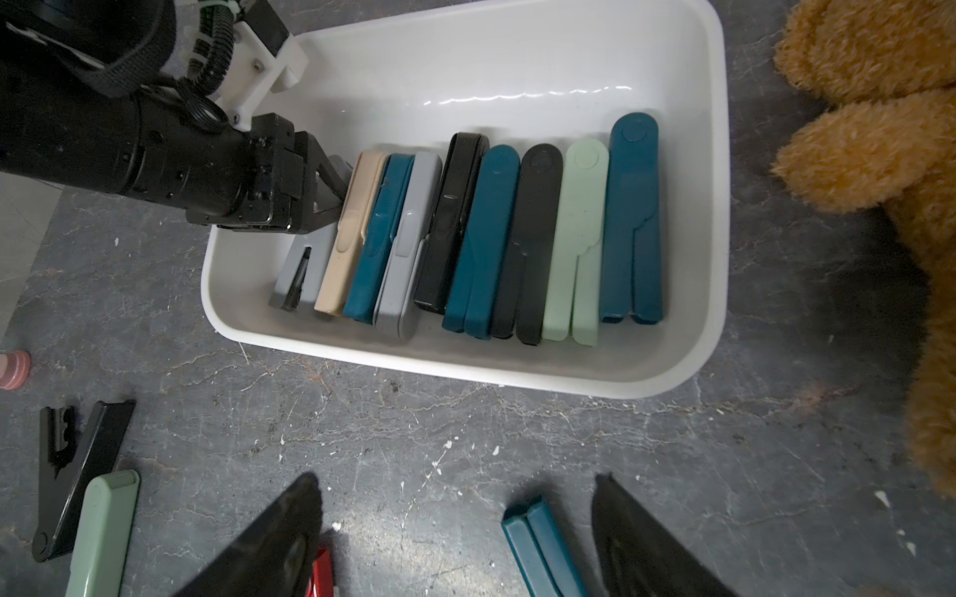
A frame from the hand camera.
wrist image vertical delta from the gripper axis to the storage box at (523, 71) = up: 0.121 m
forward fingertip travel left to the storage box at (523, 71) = 0.257 m
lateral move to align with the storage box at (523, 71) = right: 0.048 m
